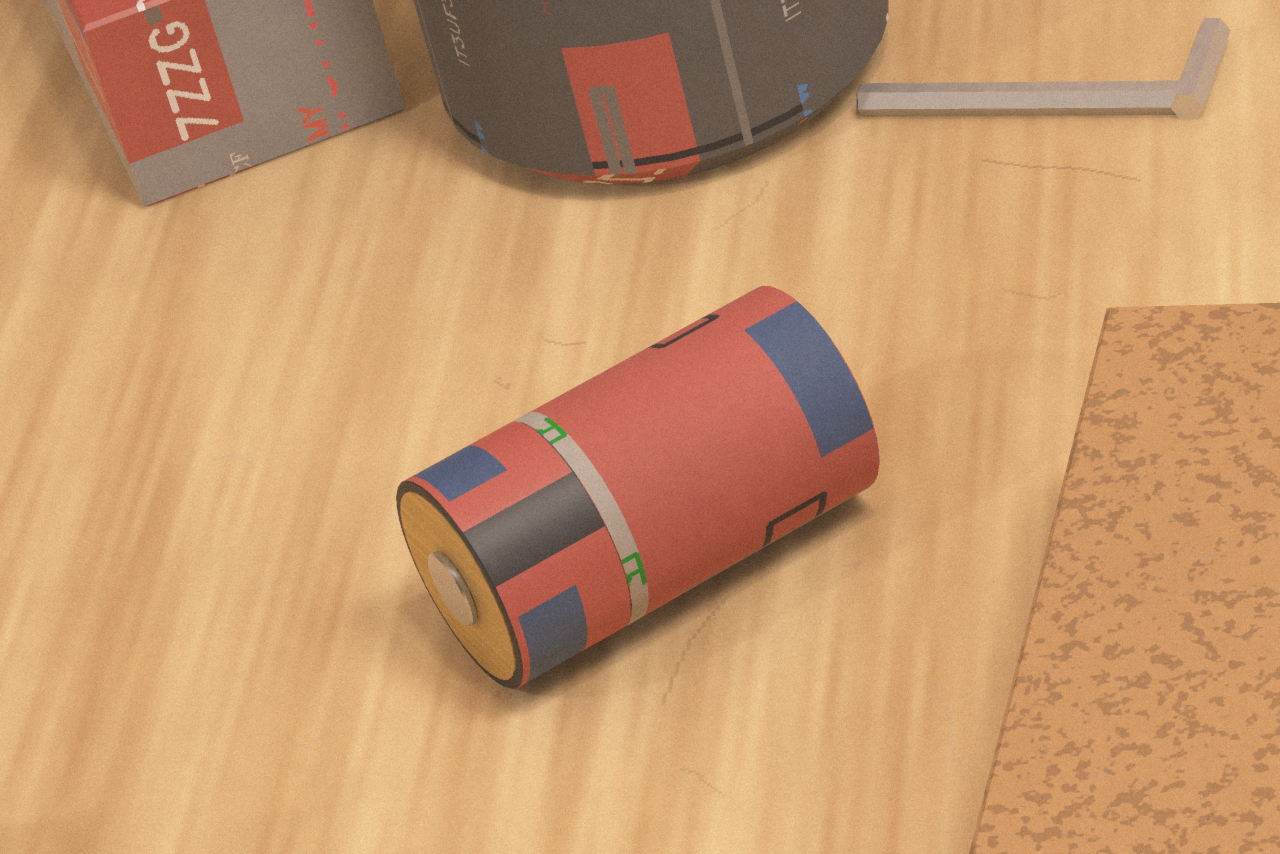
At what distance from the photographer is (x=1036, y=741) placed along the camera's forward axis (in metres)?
0.491

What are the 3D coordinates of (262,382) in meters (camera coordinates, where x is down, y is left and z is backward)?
(-0.007, 0.060, -0.652)

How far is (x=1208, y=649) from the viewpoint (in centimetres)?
49.7

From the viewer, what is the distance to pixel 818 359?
1.885 feet

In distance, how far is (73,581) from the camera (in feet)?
2.035

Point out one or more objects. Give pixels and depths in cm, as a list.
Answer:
- hex key (1059, 94): 66.0 cm

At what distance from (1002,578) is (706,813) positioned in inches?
2.27

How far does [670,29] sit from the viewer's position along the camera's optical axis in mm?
649

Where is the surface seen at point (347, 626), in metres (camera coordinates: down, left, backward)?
(0.029, 0.043, -0.597)

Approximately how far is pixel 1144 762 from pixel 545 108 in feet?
0.700

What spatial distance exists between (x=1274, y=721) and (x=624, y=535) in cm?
11.2

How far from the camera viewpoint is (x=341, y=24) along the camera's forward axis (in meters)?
0.694

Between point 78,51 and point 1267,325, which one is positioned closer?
point 1267,325

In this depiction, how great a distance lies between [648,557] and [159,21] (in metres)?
0.165

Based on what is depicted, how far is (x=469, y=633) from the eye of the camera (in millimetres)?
578

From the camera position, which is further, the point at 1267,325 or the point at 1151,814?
the point at 1267,325

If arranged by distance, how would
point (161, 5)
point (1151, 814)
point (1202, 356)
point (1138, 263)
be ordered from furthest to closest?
point (161, 5) > point (1138, 263) > point (1202, 356) > point (1151, 814)

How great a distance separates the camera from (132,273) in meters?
0.685
